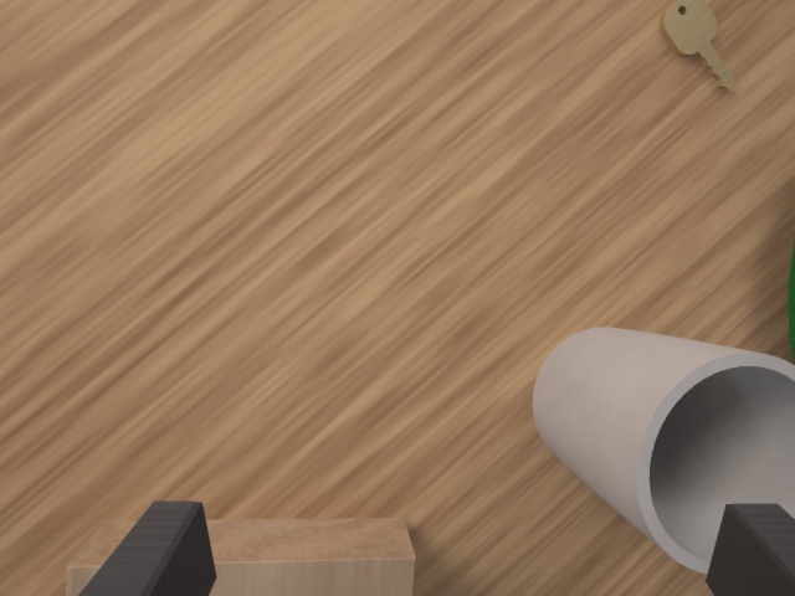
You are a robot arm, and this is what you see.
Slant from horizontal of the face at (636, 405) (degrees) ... 90
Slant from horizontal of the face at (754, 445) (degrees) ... 89
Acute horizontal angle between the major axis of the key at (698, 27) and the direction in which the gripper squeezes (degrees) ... 51
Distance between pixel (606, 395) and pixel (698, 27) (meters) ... 0.175
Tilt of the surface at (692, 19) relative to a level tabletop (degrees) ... 1
